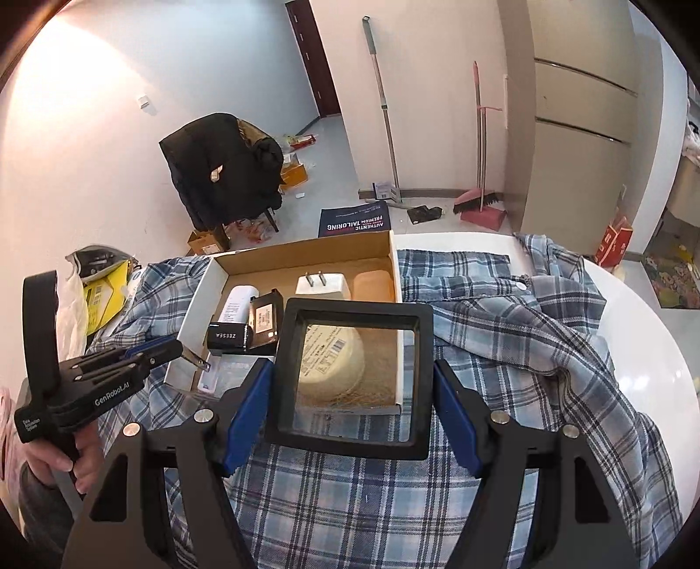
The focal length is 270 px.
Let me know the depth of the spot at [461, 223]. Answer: 1387 millimetres.
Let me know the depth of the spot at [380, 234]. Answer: 282 millimetres.
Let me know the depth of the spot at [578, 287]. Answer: 191 millimetres.
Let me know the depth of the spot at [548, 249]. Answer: 247 millimetres.
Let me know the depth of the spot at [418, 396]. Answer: 101 millimetres.
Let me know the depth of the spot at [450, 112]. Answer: 1121 millimetres.
